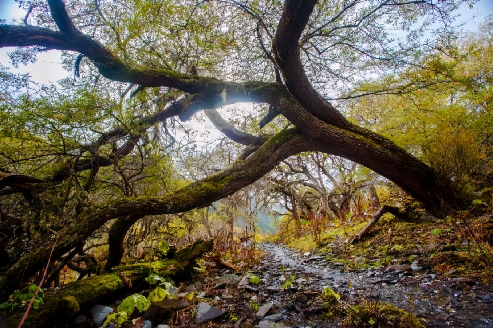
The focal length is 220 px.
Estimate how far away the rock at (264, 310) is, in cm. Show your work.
Opposite edges: (270, 303), (256, 318)
Actual size ~ 25.5 cm
Size in the image = sqrt((270 - 256)**2 + (318 - 303)**2) = 21 px
Distance from the camera = focal length * actual size / size in the image = 220 * 25.5 / 21 = 267.1 cm
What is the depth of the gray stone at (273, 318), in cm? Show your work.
Opposite edges: (261, 320), (282, 316)
Actual size ~ 24.7 cm
Size in the image = sqrt((282 - 261)**2 + (320 - 316)**2) = 21 px
Distance from the camera = focal length * actual size / size in the image = 220 * 24.7 / 21 = 258.8 cm
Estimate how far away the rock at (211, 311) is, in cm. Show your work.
Opposite edges: (196, 312), (226, 312)
Actual size ~ 36.3 cm
Size in the image = 226 - 196 = 30 px
Distance from the camera = focal length * actual size / size in the image = 220 * 36.3 / 30 = 266.2 cm
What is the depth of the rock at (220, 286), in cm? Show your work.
Opposite edges: (213, 286), (227, 285)
Actual size ~ 24.8 cm
Size in the image = sqrt((227 - 213)**2 + (286 - 285)**2) = 14 px
Distance from the camera = focal length * actual size / size in the image = 220 * 24.8 / 14 = 389.7 cm
